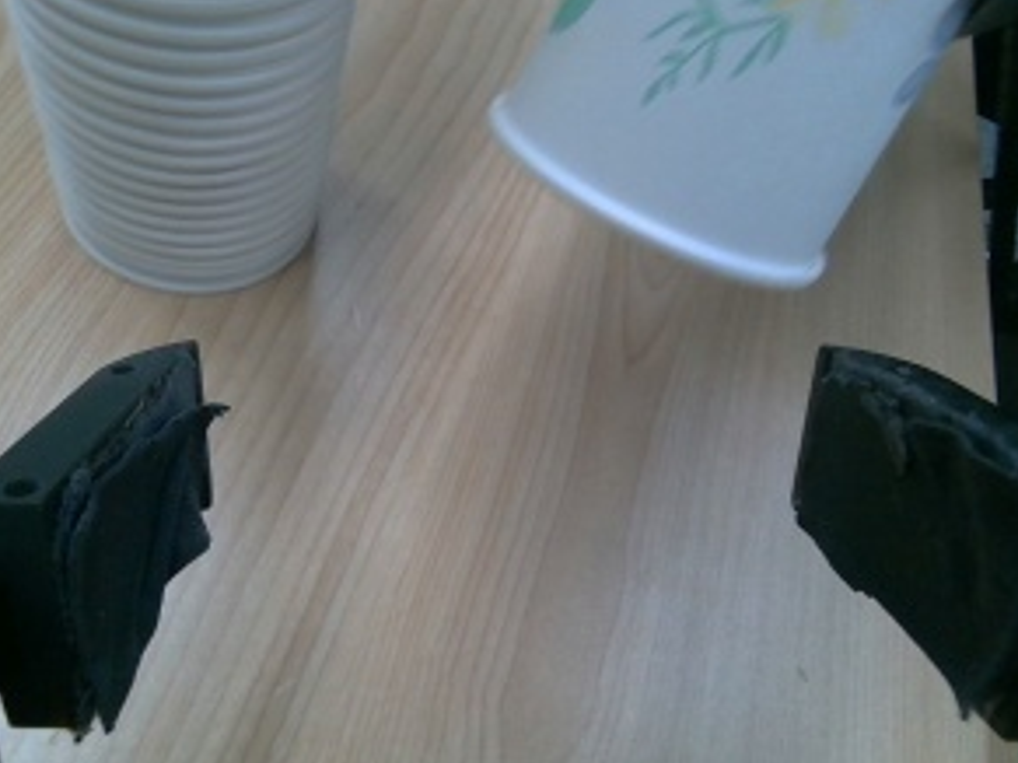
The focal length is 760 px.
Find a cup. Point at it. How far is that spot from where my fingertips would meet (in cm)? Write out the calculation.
Where the fingertips would meet: pixel (495, 418), depth ≈ 11.2 cm
Cup: pixel (183, 47), depth ≈ 13.9 cm
Ahead = object depth - fingertip depth = 13.9 - 11.2 = 2.7 cm
Right of the fingertips ≈ -5.5 cm
Down from the fingertips ≈ -6.7 cm
Total distance = sqrt(ahead^2 + right^2 + down^2) = sqrt(2.7^2 + (-5.5)^2 + (-6.7)^2) = 9.1 cm
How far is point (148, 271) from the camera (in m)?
0.196
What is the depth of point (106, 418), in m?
0.073
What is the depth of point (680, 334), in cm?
23.5
